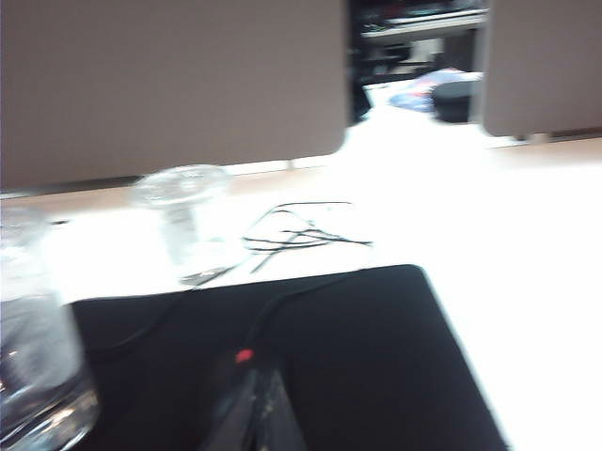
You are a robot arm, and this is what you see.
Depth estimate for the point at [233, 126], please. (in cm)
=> In camera coordinates, the point at [233, 126] has a depth of 67.4 centimeters.
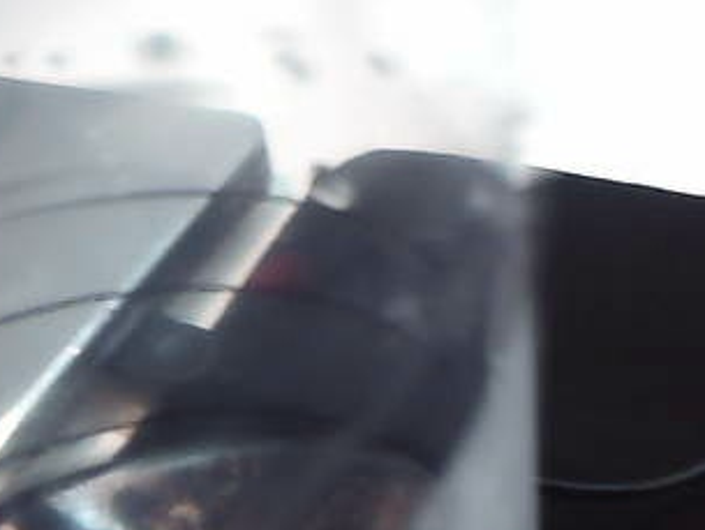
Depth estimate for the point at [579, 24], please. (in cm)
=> In camera coordinates, the point at [579, 24] has a depth of 28.8 centimeters.
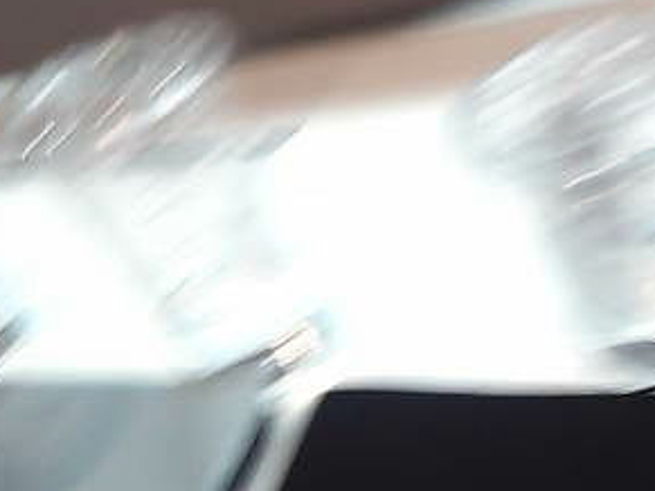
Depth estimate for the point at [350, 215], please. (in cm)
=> In camera coordinates, the point at [350, 215] has a depth of 53.0 centimeters.
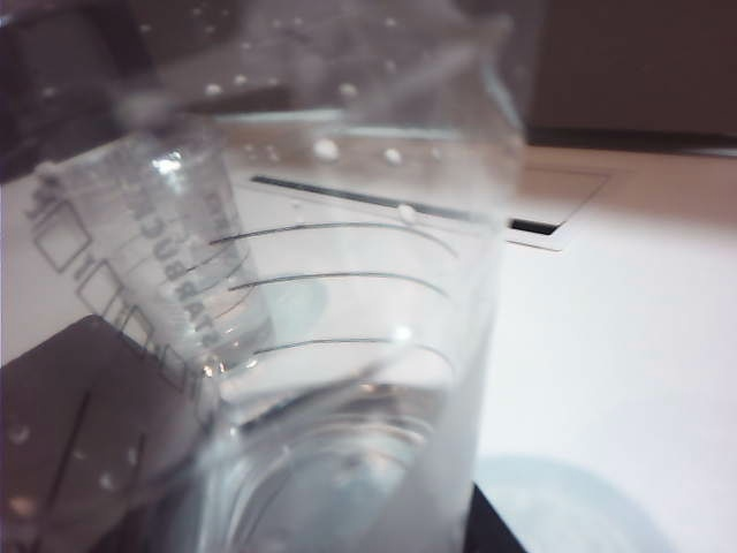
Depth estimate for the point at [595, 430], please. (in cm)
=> In camera coordinates, the point at [595, 430] has a depth of 21.4 centimeters.
